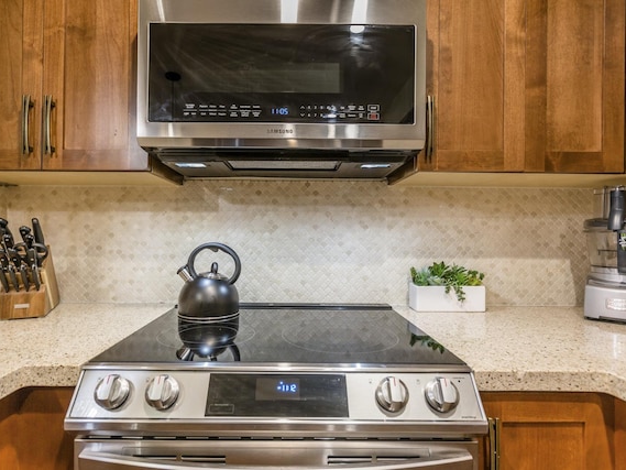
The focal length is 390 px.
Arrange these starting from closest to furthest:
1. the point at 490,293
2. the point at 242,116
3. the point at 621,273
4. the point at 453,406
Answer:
1. the point at 453,406
2. the point at 242,116
3. the point at 621,273
4. the point at 490,293

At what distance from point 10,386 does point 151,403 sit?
0.29 metres

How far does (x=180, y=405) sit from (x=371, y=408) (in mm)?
380

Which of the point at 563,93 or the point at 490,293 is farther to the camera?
the point at 490,293

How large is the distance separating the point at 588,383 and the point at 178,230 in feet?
4.32

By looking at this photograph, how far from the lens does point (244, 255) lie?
59.0 inches

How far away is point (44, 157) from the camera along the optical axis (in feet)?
3.70

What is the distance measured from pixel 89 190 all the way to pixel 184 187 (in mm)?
364

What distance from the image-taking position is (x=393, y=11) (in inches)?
43.1

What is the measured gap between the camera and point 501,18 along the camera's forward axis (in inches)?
46.5

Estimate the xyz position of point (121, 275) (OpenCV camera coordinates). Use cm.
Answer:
(-74, 16, 148)

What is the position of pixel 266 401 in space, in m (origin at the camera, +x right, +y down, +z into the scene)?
(-0.09, 0.34, 0.79)

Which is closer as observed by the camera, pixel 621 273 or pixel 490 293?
pixel 621 273

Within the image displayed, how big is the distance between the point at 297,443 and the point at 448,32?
1177mm

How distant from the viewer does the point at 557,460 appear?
87 centimetres

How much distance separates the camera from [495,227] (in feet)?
5.08

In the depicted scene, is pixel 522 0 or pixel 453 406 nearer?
pixel 453 406

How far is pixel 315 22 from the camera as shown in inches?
42.4

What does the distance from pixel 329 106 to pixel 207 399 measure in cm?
80

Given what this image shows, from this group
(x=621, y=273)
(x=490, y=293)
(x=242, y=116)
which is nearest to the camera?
(x=242, y=116)

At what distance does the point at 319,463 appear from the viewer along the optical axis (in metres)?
0.77

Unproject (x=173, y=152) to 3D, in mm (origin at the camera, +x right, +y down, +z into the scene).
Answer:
(-413, -243, 1135)

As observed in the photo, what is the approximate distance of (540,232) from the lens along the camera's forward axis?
155 centimetres
